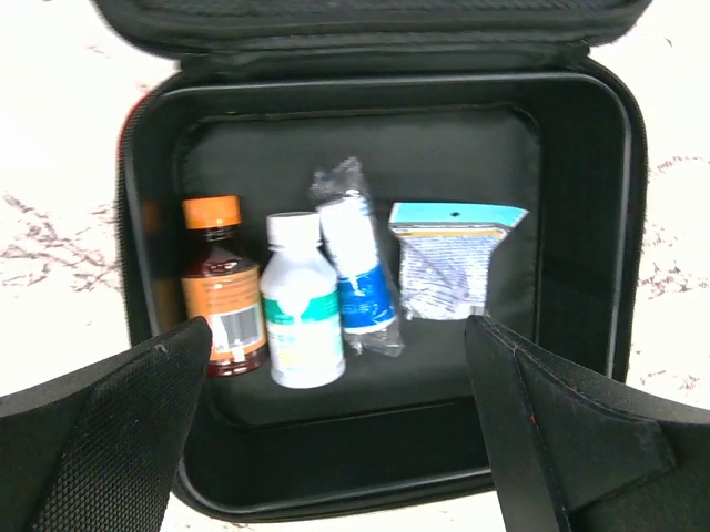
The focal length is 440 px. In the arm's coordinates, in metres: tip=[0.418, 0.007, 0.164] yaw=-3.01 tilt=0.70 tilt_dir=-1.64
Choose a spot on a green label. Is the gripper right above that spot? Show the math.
Green label: at (301, 305)
Going straight down, the gripper lands at: (316, 272)
Offset right in the picture ≈ -0.009 m
Offset up in the picture ≈ -0.017 m
Picture right, in the arm's axes = (cos(yaw), sin(yaw)) = (cos(-3.01), sin(-3.01)) = (-0.991, -0.131)
Picture up, in the arm's axes = (-sin(yaw), cos(yaw)) = (0.131, -0.991)
Move = offset right * picture right + offset up * picture up = -0.009 * (-0.991, -0.131) + (-0.017) * (0.131, -0.991) = (0.007, 0.018) m
Goal = tip + move = (0.418, 0.007) + (0.007, 0.018) = (0.425, 0.025) m
Distance to move = sqrt(0.007^2 + 0.018^2) = 0.019 m
Lined up (within 0.02 m)? 0.019 < 0.02, so yes
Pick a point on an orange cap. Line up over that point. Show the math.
Orange cap: at (212, 212)
Going straight down, the gripper lands at: (316, 272)
Offset right in the picture ≈ -0.055 m
Offset up in the picture ≈ 0.035 m
Picture right, in the arm's axes = (cos(yaw), sin(yaw)) = (cos(-3.01), sin(-3.01)) = (-0.991, -0.131)
Picture up, in the arm's axes = (-sin(yaw), cos(yaw)) = (0.131, -0.991)
Move = offset right * picture right + offset up * picture up = -0.055 * (-0.991, -0.131) + 0.035 * (0.131, -0.991) = (0.059, -0.027) m
Goal = tip + move = (0.418, 0.007) + (0.059, -0.027) = (0.477, -0.020) m
Distance to move = sqrt(0.059^2 + (-0.027)^2) = 0.065 m
Lined up already (within 0.02 m)? 0.065 >= 0.02, so no
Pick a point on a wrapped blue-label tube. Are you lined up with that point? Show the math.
Wrapped blue-label tube: at (357, 272)
Going straight down, the gripper lands at: (316, 272)
Offset right in the picture ≈ 0.025 m
Offset up in the picture ≈ -0.001 m
Picture right, in the arm's axes = (cos(yaw), sin(yaw)) = (cos(-3.01), sin(-3.01)) = (-0.991, -0.131)
Picture up, in the arm's axes = (-sin(yaw), cos(yaw)) = (0.131, -0.991)
Move = offset right * picture right + offset up * picture up = 0.025 * (-0.991, -0.131) + (-0.001) * (0.131, -0.991) = (-0.025, -0.002) m
Goal = tip + move = (0.418, 0.007) + (-0.025, -0.002) = (0.393, 0.005) m
Distance to move = sqrt((-0.025)^2 + (-0.002)^2) = 0.025 m
Lined up (within 0.02 m)? 0.025 >= 0.02, so no
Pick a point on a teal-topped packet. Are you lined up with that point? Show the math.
Teal-topped packet: at (455, 261)
Going straight down, the gripper lands at: (316, 272)
Offset right in the picture ≈ 0.085 m
Offset up in the picture ≈ 0.003 m
Picture right, in the arm's axes = (cos(yaw), sin(yaw)) = (cos(-3.01), sin(-3.01)) = (-0.991, -0.131)
Picture up, in the arm's axes = (-sin(yaw), cos(yaw)) = (0.131, -0.991)
Move = offset right * picture right + offset up * picture up = 0.085 * (-0.991, -0.131) + 0.003 * (0.131, -0.991) = (-0.084, -0.014) m
Goal = tip + move = (0.418, 0.007) + (-0.084, -0.014) = (0.334, -0.007) m
Distance to move = sqrt((-0.084)^2 + (-0.014)^2) = 0.085 m
Lined up (within 0.02 m)? 0.085 >= 0.02, so no
